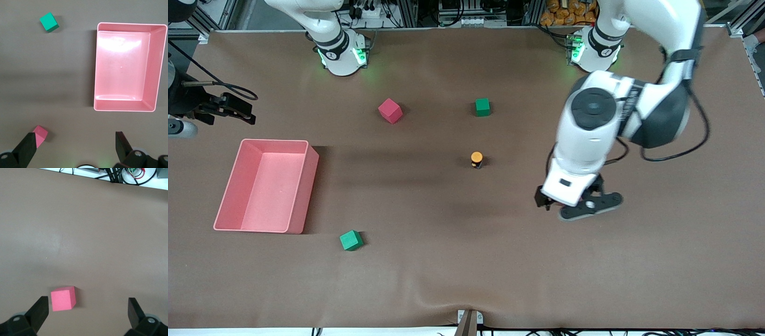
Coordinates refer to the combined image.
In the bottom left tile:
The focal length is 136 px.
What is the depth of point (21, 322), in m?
0.099
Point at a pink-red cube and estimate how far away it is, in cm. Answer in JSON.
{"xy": [63, 298], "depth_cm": 40.8}
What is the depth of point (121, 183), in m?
0.475
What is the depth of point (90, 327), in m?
0.456
